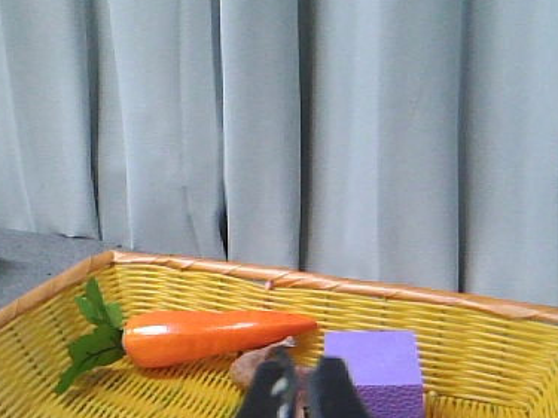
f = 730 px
1. Which would the camera see as farther away: the spot at pixel 488,330 or the spot at pixel 302,39?
a. the spot at pixel 302,39 b. the spot at pixel 488,330
a.
2. Camera-to-spot at pixel 494,362 range?
a. 49.9 cm b. 23.2 cm
a.
3. How far back from the lens is the spot at pixel 415,412?
a. 23.7 cm b. 76.0 cm c. 42.5 cm
c.
4. What's the length of the vector from the spot at pixel 140,150 to the spot at pixel 415,412?
a. 42.5 cm b. 90.9 cm
a.
5. If you measured straight from the spot at pixel 494,362 to the spot at pixel 488,330 with a ruler, what would you get?
a. 3.3 cm b. 5.2 cm c. 2.1 cm
c.
